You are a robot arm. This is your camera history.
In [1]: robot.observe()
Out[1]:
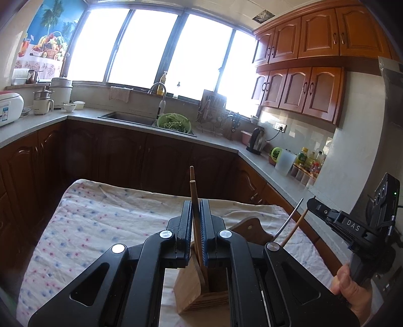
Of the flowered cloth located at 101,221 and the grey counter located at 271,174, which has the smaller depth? the flowered cloth
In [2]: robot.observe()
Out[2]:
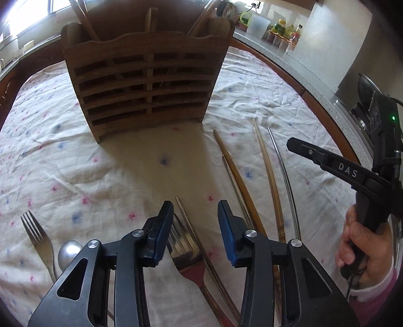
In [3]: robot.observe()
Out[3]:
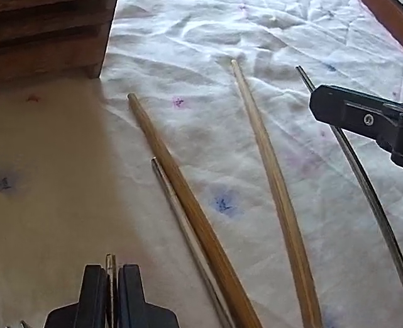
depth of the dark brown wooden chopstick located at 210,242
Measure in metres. around 0.161 m
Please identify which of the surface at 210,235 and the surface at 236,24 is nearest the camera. the surface at 210,235
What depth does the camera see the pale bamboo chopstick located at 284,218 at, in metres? around 0.185 m
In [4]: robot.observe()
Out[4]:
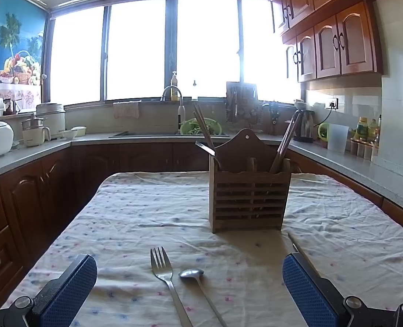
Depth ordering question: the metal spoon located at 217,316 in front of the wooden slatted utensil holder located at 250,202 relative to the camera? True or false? true
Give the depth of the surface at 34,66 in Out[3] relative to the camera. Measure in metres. around 0.167 m
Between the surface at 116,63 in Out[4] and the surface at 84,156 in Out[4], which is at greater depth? the surface at 116,63 in Out[4]
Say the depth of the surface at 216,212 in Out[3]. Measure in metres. around 0.174 m
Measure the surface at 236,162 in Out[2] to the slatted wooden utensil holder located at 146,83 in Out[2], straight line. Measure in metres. around 0.131 m
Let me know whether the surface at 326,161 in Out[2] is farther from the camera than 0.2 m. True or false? false
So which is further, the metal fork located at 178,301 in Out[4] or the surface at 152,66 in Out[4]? the surface at 152,66 in Out[4]
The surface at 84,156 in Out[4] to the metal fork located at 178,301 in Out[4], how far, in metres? around 1.408 m
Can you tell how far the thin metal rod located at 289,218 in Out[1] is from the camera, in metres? around 0.207 m
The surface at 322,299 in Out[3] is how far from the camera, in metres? around 0.168 m
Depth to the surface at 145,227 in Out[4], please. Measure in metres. around 0.412 m
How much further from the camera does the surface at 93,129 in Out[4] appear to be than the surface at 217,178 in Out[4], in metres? around 1.505 m
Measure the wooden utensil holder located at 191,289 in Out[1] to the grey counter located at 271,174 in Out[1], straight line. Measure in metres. around 0.881 m
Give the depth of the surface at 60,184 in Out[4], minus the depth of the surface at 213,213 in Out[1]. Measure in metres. 0.785 m
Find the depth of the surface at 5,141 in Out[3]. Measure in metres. around 0.154 m
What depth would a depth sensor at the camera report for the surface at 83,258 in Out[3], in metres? around 0.138 m
